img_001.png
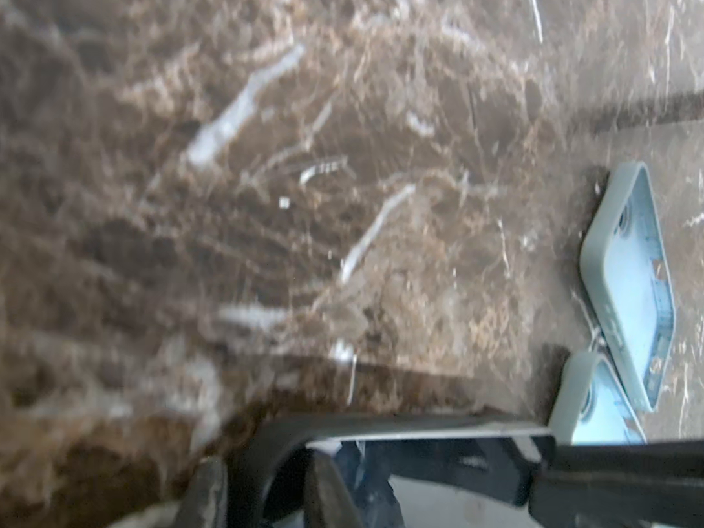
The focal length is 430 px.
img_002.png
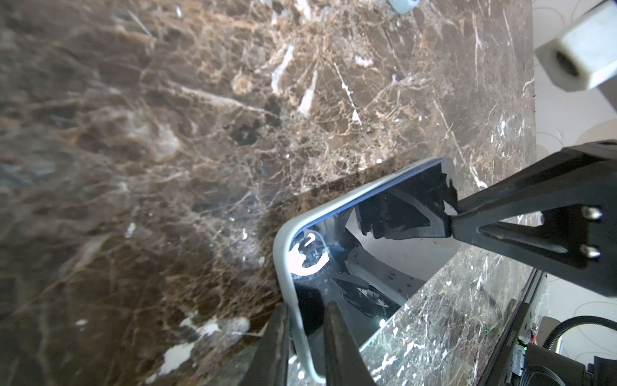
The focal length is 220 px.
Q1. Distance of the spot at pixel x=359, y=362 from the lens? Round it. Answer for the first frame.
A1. 13 cm.

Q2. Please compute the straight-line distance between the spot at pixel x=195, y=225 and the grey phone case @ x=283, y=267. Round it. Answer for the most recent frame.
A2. Roughly 4 cm in a straight line.

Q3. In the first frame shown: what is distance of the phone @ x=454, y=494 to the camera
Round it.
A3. It's roughly 16 cm from the lens.

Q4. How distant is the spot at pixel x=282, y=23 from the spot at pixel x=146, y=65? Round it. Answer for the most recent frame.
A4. Approximately 6 cm.

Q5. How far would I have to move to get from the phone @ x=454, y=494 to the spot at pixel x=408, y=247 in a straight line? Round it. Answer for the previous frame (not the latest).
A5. Roughly 8 cm in a straight line.

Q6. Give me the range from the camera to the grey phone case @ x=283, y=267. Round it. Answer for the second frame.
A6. The grey phone case @ x=283, y=267 sits about 9 cm away.

